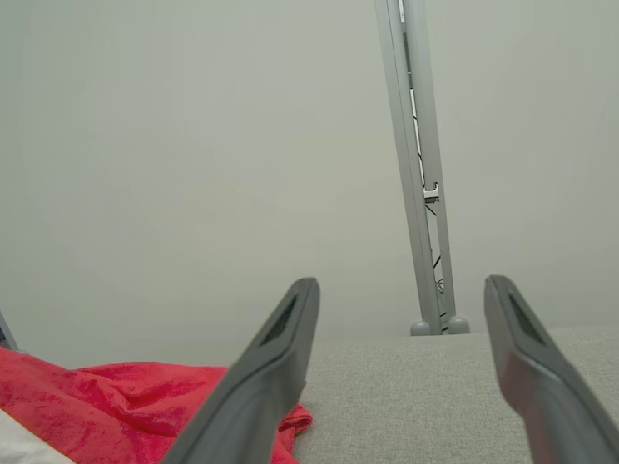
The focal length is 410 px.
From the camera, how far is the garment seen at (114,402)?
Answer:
It's about 32.3 centimeters away.
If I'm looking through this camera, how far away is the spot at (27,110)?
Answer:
Roughly 86.7 centimeters from the viewpoint.
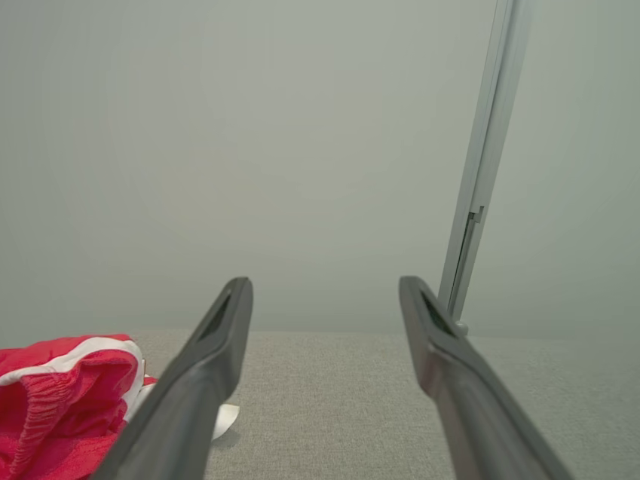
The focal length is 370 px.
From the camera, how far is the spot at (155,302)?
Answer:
It's about 72.1 centimeters away.
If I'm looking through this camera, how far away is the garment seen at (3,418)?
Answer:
Roughly 19.5 centimeters from the viewpoint.
